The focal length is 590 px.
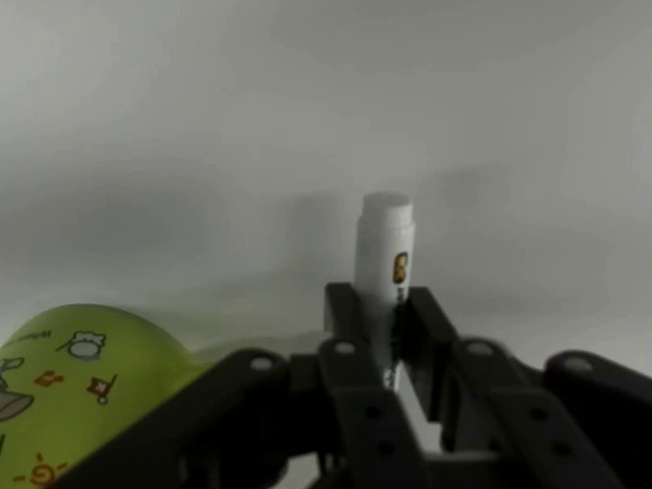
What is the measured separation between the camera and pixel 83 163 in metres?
0.183

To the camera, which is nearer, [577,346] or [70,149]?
[70,149]

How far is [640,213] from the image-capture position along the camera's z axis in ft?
0.606

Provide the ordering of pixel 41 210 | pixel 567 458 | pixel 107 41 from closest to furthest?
pixel 567 458 < pixel 107 41 < pixel 41 210

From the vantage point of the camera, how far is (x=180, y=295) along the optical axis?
205 millimetres

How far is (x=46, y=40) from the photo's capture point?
0.166 m

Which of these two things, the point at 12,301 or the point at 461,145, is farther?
the point at 12,301

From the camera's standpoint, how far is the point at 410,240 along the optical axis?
15.9 centimetres

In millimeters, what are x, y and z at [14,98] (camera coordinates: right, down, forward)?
(-95, -45, 174)

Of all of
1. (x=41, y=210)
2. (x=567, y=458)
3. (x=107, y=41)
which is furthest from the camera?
(x=41, y=210)

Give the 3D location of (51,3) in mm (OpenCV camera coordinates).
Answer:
(-77, -68, 161)

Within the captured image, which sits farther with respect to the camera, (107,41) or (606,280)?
(606,280)

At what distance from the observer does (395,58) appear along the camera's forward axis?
16.6 centimetres

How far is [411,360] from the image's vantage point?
0.523 ft

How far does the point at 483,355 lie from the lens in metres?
0.127

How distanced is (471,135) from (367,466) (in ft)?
0.382

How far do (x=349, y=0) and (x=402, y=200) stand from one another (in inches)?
2.18

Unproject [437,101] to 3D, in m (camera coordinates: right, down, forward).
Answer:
(0.031, -0.041, 0.171)

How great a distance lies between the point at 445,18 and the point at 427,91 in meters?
0.020

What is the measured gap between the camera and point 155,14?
16.2 centimetres

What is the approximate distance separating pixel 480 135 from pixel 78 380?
0.460 feet

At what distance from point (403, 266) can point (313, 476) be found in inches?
4.71

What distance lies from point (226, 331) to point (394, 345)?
0.235 ft
